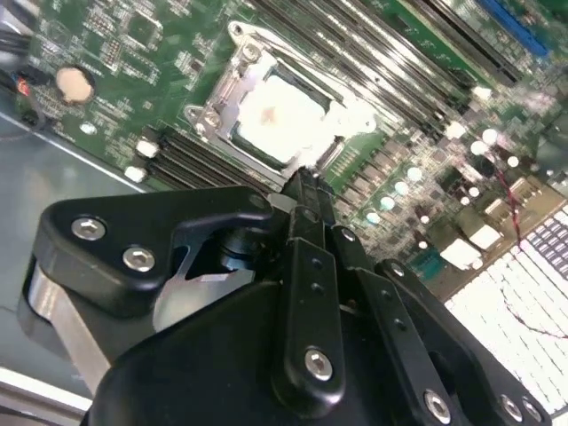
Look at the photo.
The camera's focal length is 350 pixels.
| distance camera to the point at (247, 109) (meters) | 0.210 |
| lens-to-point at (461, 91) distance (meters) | 0.205 |
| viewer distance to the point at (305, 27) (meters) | 0.191 |
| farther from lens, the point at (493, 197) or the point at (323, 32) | point at (493, 197) |
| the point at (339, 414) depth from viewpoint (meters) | 0.062 |
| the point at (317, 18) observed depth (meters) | 0.189 |
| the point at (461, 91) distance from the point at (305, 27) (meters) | 0.098 |
